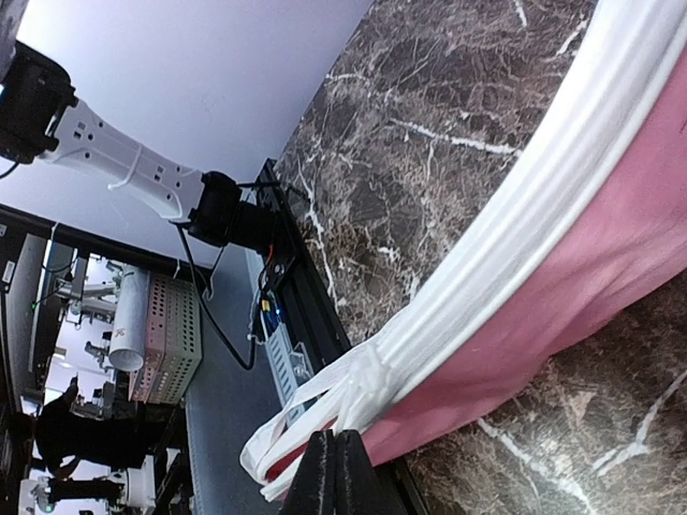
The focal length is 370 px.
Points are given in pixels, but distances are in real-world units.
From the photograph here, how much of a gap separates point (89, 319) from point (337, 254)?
412.3 cm

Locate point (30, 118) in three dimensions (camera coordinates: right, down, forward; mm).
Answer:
(-263, -121, 228)

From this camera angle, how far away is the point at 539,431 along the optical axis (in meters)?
0.165

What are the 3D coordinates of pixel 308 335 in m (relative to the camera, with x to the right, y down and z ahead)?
(-0.027, 0.082, 0.387)

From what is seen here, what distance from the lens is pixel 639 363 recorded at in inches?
5.19

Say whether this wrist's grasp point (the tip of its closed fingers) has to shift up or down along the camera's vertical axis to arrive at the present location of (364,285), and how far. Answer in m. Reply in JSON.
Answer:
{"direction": "up", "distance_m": 0.027}

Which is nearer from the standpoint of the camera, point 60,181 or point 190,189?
point 190,189

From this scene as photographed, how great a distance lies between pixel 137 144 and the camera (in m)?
0.337

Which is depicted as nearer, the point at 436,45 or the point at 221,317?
the point at 436,45

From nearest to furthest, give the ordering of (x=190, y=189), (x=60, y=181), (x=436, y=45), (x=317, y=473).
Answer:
1. (x=317, y=473)
2. (x=436, y=45)
3. (x=190, y=189)
4. (x=60, y=181)

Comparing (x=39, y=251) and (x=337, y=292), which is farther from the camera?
(x=39, y=251)

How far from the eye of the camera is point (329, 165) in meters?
0.458

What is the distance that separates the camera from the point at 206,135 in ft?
1.975

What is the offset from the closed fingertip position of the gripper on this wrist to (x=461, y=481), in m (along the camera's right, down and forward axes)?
(0.080, 0.088, 0.099)

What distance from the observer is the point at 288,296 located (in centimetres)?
45.0

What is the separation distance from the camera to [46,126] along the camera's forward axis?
0.812 ft

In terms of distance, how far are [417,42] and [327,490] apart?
439mm

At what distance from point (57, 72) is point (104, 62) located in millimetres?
296

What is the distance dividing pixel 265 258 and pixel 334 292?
0.592 ft

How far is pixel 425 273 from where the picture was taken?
275 millimetres

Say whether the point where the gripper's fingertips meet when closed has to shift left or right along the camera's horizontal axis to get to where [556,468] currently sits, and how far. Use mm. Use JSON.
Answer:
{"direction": "right", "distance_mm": 118}

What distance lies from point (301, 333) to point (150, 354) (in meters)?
0.377

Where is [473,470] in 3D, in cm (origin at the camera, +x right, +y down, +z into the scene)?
(8.6, 13.0, 18.8)

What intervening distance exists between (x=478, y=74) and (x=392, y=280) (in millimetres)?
197

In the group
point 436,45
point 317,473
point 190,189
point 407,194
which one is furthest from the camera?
point 190,189

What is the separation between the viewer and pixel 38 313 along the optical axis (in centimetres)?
68.2

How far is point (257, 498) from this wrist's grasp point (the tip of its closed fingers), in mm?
378
